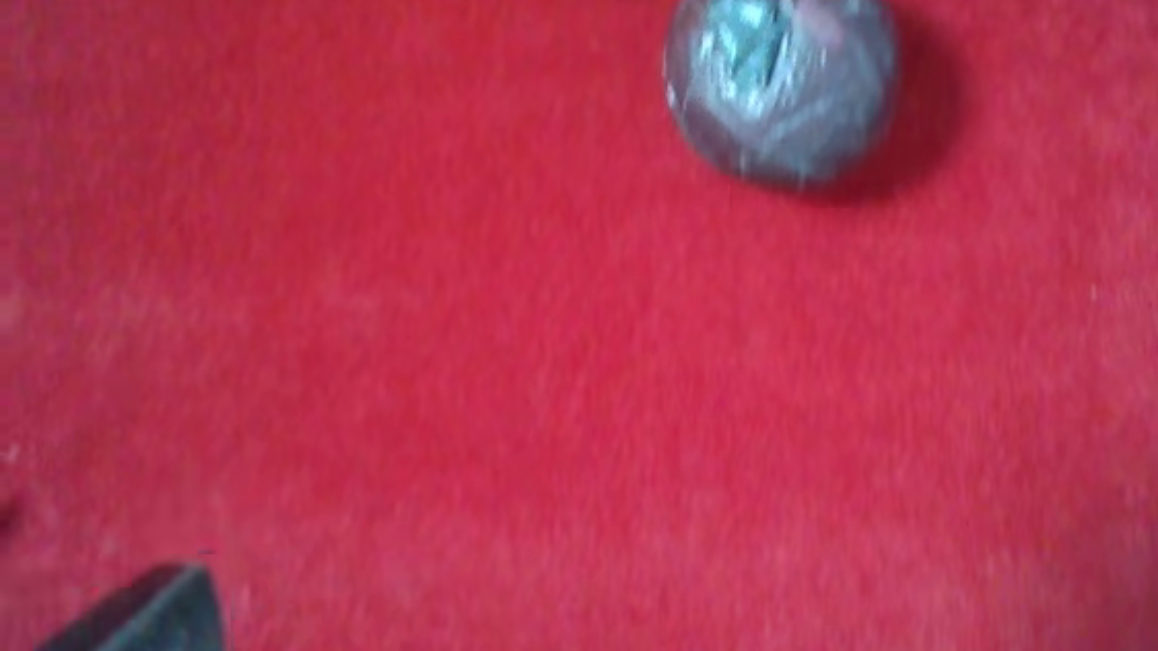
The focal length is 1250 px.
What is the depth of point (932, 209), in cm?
34.4
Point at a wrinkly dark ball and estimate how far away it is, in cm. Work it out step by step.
Location: (779, 50)
Edges: (664, 72), (897, 72)
Size in the image = 897 - 664 = 233 px
Actual size ≈ 5.6 cm
Distance from the camera = focal length * actual size / size in the image = 1250 * 5.6 / 233 = 30.0 cm
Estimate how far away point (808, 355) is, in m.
0.347
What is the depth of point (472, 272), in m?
0.348
